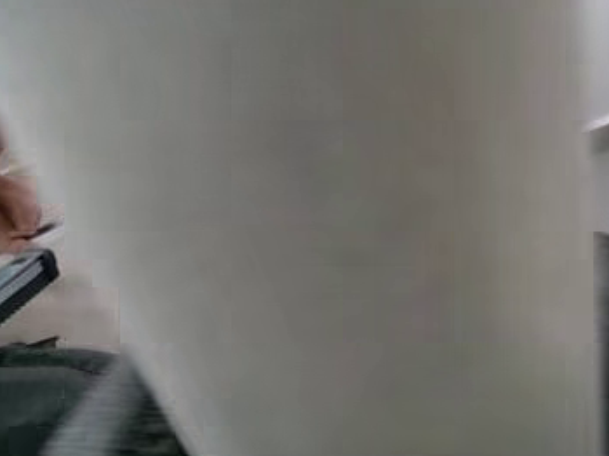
1. Can you tell how much farther the camera is from the point at <18, 375> than from the point at <44, 37>?
1. 15.3 centimeters
2. 36.3 centimeters
3. 23.6 centimeters
4. 9.9 centimeters
1.
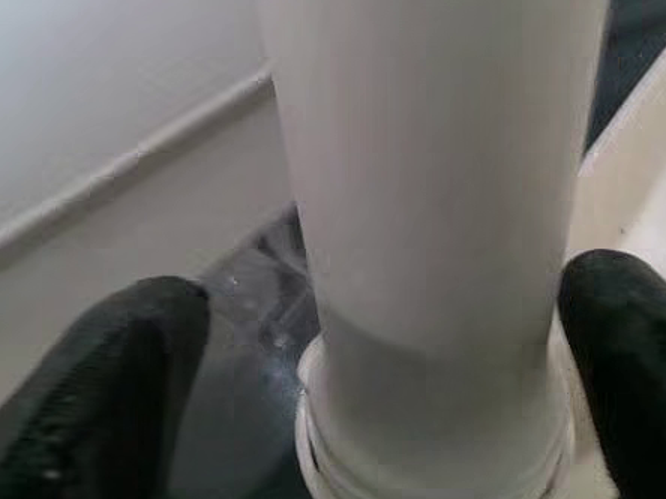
2. Can you tell how much farther the camera is from the point at <608, 270> than from the point at <42, 385>? Answer in centimeters.
3.1 centimeters
